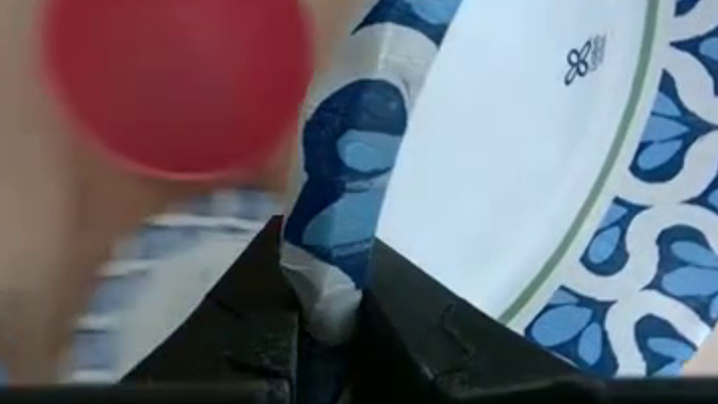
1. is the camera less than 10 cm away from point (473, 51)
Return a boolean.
false
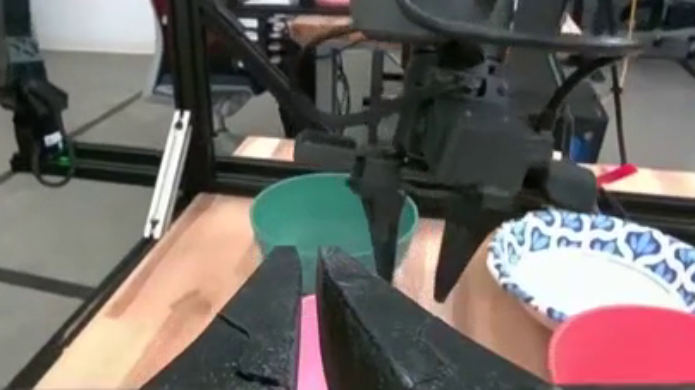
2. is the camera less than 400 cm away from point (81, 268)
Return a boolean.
true
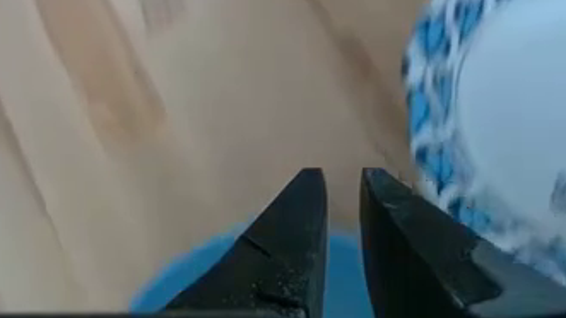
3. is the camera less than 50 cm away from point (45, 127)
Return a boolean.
true
